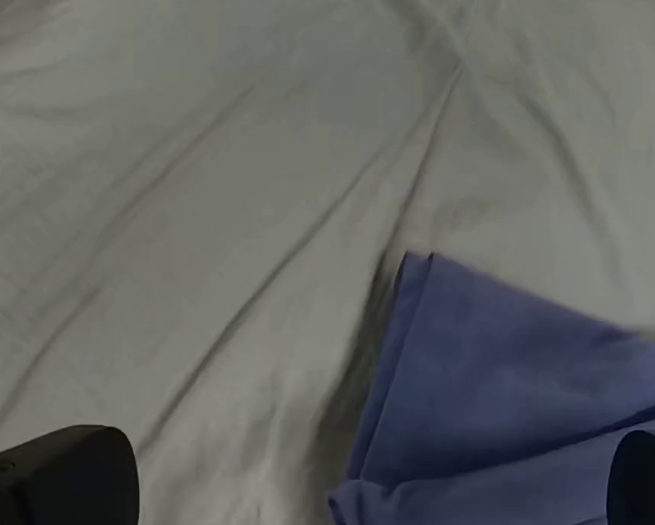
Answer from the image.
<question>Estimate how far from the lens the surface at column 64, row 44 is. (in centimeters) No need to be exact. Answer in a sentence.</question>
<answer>The depth of the surface at column 64, row 44 is 23 cm.</answer>
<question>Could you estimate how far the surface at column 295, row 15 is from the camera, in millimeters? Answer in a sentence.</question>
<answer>In this image, the depth of the surface at column 295, row 15 is roughly 285 mm.</answer>
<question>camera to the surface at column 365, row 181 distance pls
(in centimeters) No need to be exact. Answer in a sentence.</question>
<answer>The z-distance from the camera to the surface at column 365, row 181 is 23 cm.</answer>
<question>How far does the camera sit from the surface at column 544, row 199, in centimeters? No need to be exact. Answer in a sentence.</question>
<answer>The estimated depth of the surface at column 544, row 199 from the camera is 25 cm.</answer>
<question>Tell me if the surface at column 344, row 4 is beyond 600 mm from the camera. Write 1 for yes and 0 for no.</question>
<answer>0</answer>
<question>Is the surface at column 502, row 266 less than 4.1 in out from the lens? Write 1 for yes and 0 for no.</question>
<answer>0</answer>
